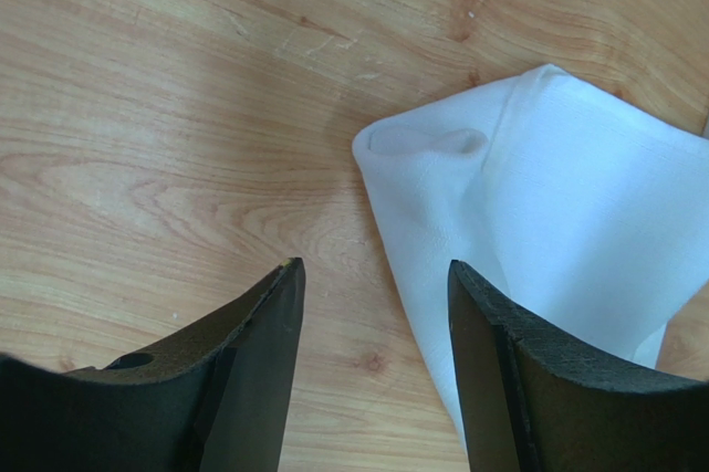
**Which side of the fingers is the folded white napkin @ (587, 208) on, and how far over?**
10.4 cm right.

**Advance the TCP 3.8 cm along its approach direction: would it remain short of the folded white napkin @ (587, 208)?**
Yes.

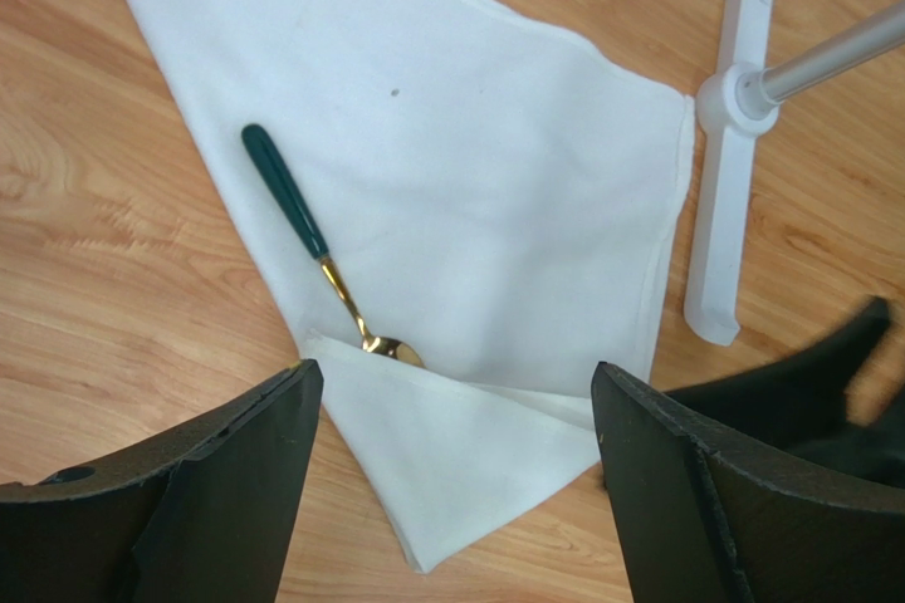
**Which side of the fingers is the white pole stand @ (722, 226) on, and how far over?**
18.8 cm right.

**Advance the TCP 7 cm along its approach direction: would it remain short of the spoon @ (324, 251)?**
Yes.

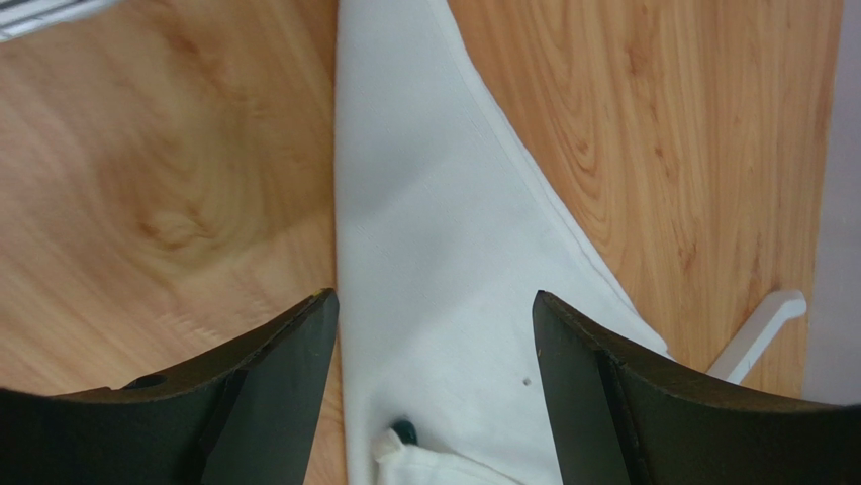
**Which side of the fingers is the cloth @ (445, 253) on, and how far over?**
0.4 cm right.

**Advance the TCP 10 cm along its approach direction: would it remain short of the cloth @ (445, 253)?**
No.

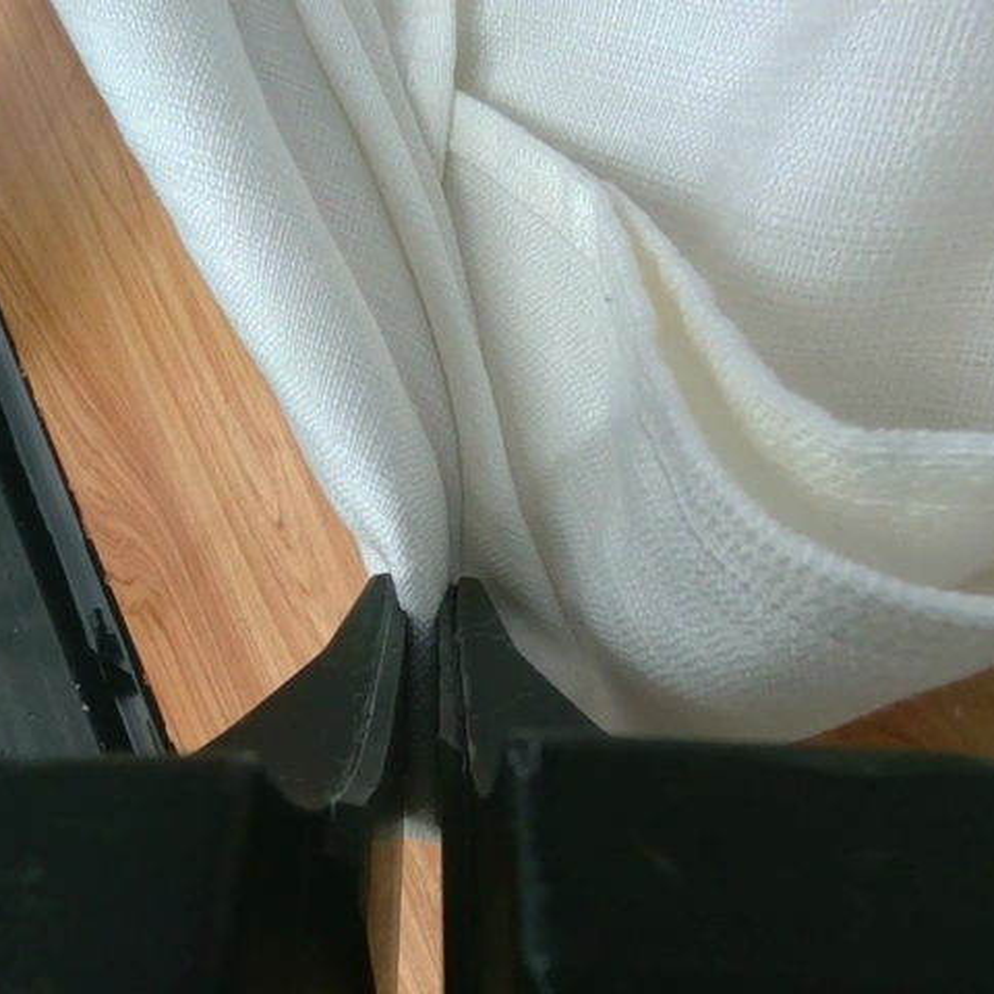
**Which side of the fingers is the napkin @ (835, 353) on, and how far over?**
5.3 cm right.

